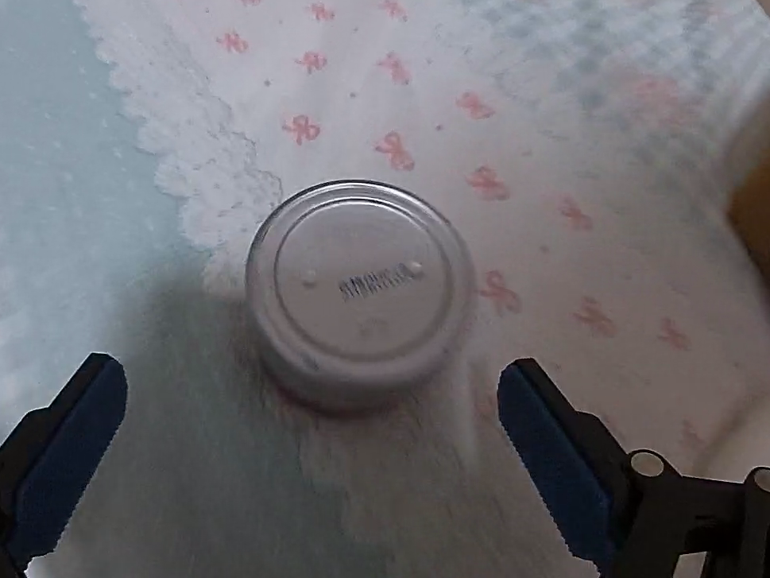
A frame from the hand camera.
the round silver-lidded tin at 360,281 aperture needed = 5.0 centimeters.
